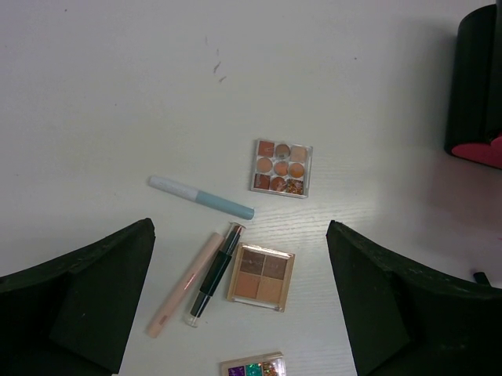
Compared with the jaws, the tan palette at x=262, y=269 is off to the right.
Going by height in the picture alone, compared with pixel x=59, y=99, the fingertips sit lower.
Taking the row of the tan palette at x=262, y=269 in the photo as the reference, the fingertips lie above it.
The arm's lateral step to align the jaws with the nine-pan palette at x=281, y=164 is 42 mm to the right.
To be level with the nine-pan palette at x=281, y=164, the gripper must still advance 182 mm.
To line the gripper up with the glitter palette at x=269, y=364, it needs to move 24 mm to the right.
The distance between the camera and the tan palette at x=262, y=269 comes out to 354 mm.
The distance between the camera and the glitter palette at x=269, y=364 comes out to 344 mm.
